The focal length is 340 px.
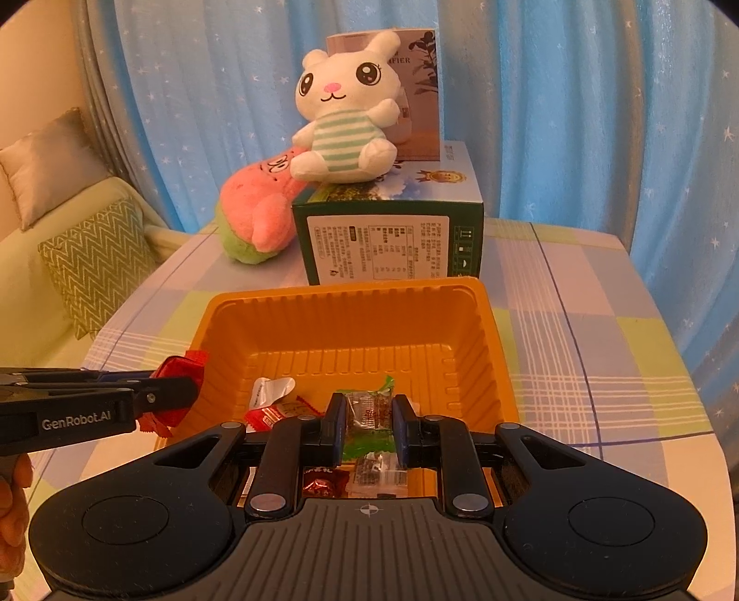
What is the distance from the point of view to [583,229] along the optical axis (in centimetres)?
50.7

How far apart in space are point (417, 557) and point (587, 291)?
1.490ft

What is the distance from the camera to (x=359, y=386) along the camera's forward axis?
0.323 m

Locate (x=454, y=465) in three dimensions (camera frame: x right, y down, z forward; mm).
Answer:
(19, 32, 71)

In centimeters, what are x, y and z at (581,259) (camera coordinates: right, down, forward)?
(32.0, -9.1, 44.5)

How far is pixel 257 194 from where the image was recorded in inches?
17.26

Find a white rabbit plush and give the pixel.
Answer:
(347, 116)

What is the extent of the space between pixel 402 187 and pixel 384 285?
116 mm

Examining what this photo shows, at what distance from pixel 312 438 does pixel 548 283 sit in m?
0.414

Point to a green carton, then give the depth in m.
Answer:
[393, 241], 0.361 m

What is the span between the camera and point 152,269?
1.067m

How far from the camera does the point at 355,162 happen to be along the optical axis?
1.096 feet

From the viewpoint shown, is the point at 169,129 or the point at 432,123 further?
the point at 169,129

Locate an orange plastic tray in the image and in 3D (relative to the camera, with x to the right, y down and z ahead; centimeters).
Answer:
[351,315], at (-1.7, -0.5, 33.2)

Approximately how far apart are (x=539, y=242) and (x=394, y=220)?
27.7cm

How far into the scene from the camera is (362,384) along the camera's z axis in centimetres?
32.4

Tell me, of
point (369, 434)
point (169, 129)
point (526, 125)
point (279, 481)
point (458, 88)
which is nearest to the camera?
point (279, 481)

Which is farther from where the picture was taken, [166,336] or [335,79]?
[166,336]

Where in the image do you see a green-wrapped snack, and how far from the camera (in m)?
[370,416], 0.130 m

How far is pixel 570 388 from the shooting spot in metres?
0.295

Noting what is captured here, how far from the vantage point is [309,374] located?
0.339 metres

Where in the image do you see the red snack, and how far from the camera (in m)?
(184, 365), 0.189 m
